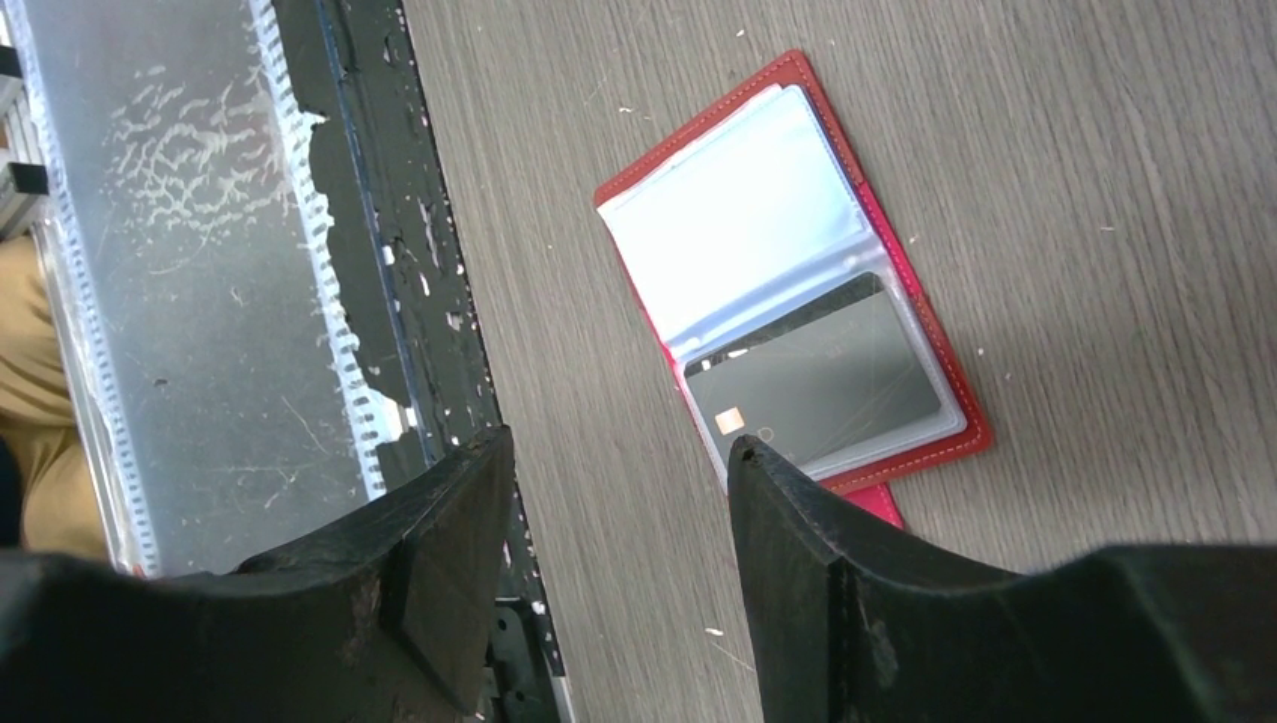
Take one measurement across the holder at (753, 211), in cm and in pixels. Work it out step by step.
Actual span ≈ 10.0 cm
Opposite edges: (673, 375), (907, 258)
Span in pixels = √((907 − 673)² + (375 − 258)²) = 262 px
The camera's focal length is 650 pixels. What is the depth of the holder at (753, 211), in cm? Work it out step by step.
Distance = focal length × actual span / span in pixels = 650 × 10.0 / 262 = 24.8 cm
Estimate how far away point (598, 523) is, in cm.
31.8
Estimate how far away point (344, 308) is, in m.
0.396
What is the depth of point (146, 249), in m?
0.528
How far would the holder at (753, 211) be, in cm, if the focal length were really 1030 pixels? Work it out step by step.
Distance = focal length × actual span / span in pixels = 1030 × 10.0 / 262 = 39.3 cm
